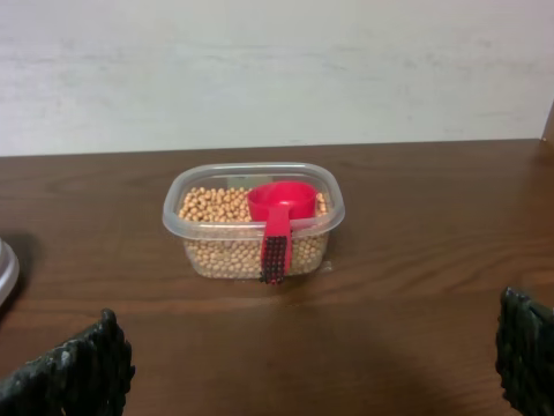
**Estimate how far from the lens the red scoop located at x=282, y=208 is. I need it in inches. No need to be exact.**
Roughly 13 inches.

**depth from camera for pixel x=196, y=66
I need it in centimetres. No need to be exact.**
Roughly 55 centimetres.

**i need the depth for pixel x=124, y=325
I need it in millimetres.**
Roughly 313 millimetres.

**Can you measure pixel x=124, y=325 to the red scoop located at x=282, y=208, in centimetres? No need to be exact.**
Roughly 16 centimetres.

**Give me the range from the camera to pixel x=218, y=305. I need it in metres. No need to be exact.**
Roughly 0.33 metres.

